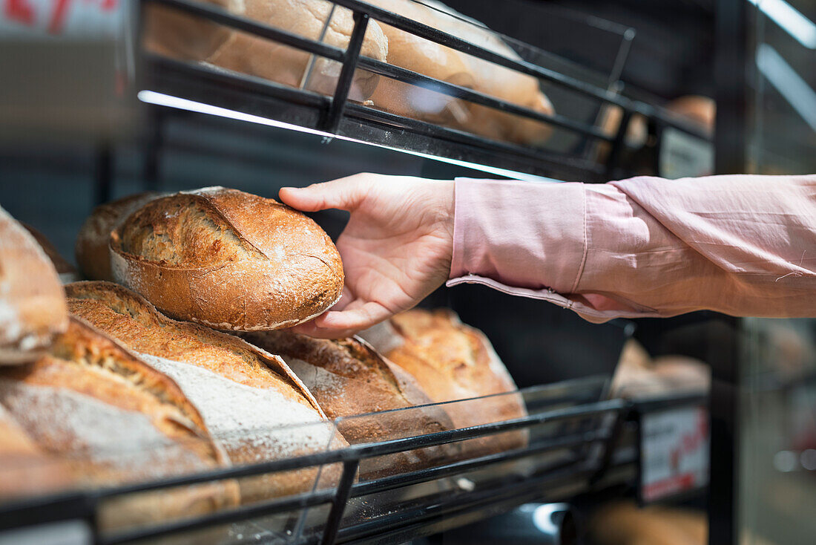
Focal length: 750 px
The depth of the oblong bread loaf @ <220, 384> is 19.6 inches.
